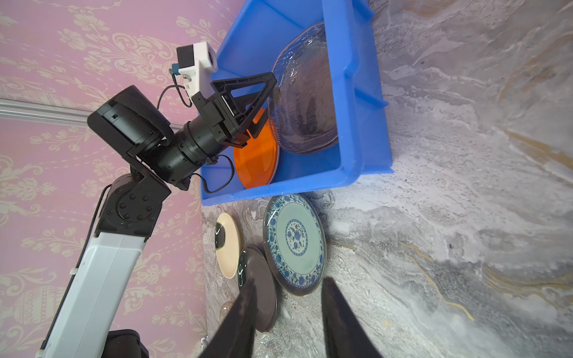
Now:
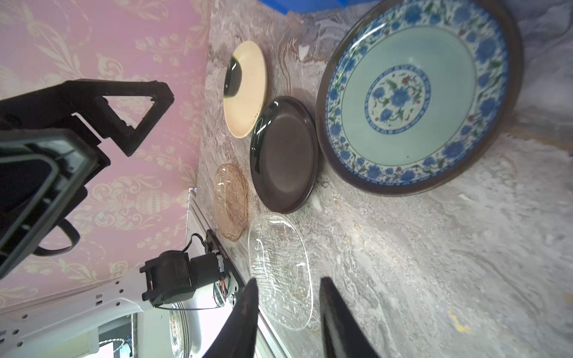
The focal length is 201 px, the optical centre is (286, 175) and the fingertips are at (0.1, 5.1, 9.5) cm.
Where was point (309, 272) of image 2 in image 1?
out of view
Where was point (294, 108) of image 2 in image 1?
[255, 251]
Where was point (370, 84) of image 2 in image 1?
[285, 230]
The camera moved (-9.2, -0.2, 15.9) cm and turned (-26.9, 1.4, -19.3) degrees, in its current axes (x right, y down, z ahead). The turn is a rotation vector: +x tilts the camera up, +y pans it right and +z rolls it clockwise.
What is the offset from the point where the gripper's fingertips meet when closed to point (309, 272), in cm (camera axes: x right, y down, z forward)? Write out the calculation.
Same point in image 1: out of view, so can't triangulate
Estimated depth ≈ 26.4 cm
Right of the camera ≈ 3.0 cm
Down from the camera ≈ 11.9 cm
From the fingertips = (right, down, depth) − fingertips = (3.0, 11.9, 26.4) − (0.1, 5.1, 9.5) = (2.9, 6.8, 16.9) cm
Between the fingers? no
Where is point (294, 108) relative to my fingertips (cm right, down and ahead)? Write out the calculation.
Same point in image 1: (255, 251)
Lens distortion: small
Without the rotation = (255, 251) rotated by (26.9, -1.4, 19.3) degrees = (245, 140)
Parallax in x = 245 − 294 = -49 px
Pixels from centre = 245 − 286 = -41 px
Depth = (focal length × move right − pixels from centre × move ahead) / parallax = (201 × (-9.2) − (-41) × 15.9) / (-49) = (-1849.2 − (-651.9)) / (-49) = -1197.3 / (-49) = 24.4 cm
Right of the camera ≈ 1.0 cm
Down from the camera ≈ -7.6 cm
From the fingertips = (right, down, depth) − fingertips = (1.0, -7.6, 24.4) − (0.1, 5.1, 9.5) = (0.9, -12.7, 14.9) cm
Between the fingers? no
